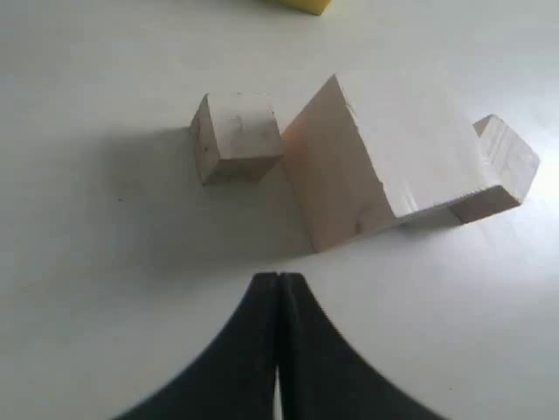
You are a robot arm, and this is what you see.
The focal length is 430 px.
Suppose the small pale wood cube located at (233,129) is pushed on its left side, camera view. Does it slide toward the largest pale bare-wood cube located at (383,150)? yes
The small pale wood cube located at (233,129) is not as close as the medium pale wood cube located at (515,162) to which side edge of the photo, right or left? right
If this photo were mirrored left-to-right, would the medium pale wood cube located at (515,162) then appear to the right of the largest pale bare-wood cube located at (383,150)? no
